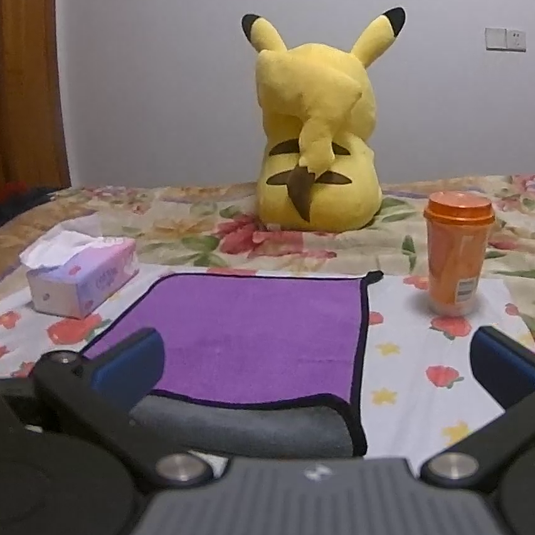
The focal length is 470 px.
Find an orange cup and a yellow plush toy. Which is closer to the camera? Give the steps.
Orange cup: at (458, 219), depth ≈ 48.3 cm
Yellow plush toy: at (315, 92), depth ≈ 78.0 cm
Compare the depths: 48.3 < 78.0
Closer to the camera: orange cup
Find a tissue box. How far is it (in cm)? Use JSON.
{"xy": [71, 290], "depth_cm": 50.8}
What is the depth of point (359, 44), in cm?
90.7
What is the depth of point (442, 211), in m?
0.49
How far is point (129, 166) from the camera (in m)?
1.99
